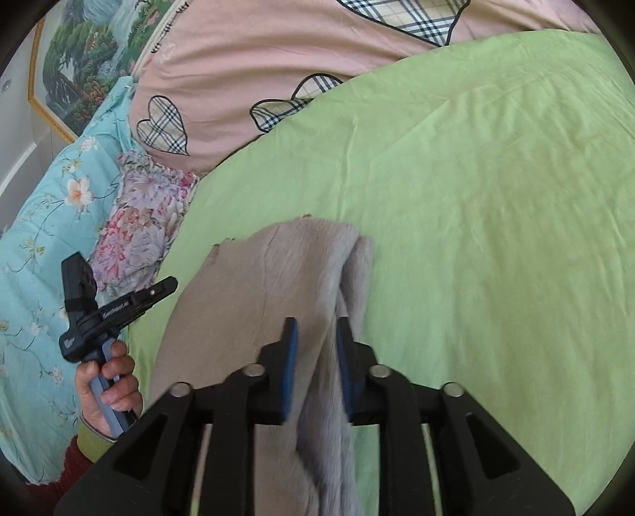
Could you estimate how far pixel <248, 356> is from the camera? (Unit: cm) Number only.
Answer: 15.0
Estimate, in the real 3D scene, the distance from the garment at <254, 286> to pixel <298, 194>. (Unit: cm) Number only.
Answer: 15.5
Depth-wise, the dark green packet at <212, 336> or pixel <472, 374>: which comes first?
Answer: Dark green packet not found
